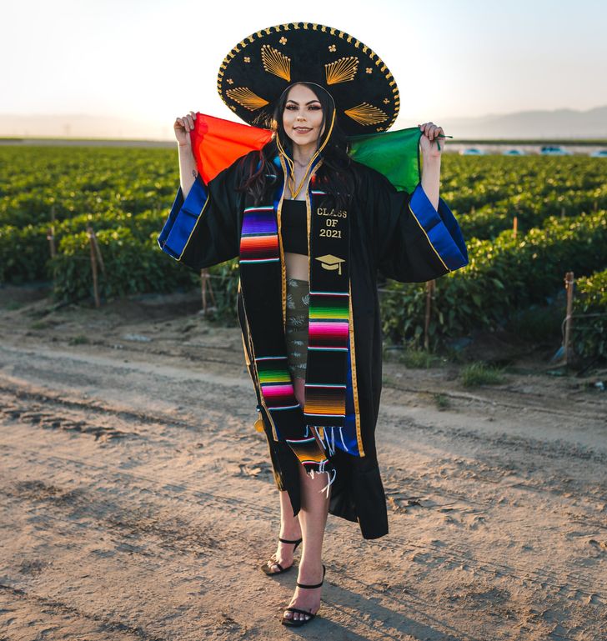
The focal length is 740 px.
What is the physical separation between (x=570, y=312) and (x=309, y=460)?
13.5 feet

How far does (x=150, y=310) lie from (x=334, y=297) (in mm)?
6352

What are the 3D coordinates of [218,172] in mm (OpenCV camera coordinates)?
(-360, -626, 3129)

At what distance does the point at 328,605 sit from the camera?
308 cm

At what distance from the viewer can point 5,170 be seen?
2653 centimetres

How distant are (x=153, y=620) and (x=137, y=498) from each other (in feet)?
3.67

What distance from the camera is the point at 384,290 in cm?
725

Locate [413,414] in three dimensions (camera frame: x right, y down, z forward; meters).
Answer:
(0.77, 0.67, 5.25)

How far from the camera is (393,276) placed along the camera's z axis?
10.2ft

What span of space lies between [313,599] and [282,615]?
0.14 m

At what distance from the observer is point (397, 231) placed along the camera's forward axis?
292 cm

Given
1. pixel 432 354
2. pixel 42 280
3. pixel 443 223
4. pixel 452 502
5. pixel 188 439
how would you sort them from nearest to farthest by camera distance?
pixel 443 223
pixel 452 502
pixel 188 439
pixel 432 354
pixel 42 280

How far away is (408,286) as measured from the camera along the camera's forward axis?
7.28m

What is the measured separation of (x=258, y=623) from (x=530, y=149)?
6967cm

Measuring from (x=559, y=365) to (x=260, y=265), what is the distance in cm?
428

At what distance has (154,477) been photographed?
13.9 feet

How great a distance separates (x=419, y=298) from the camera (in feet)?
22.9

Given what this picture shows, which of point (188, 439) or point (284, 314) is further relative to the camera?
point (188, 439)

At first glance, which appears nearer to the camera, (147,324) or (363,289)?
(363,289)

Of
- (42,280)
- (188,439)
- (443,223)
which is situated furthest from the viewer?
(42,280)

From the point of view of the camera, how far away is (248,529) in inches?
144

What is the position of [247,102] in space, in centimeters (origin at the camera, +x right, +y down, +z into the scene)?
(-24, -92, 312)

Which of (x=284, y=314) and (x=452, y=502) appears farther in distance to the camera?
(x=452, y=502)
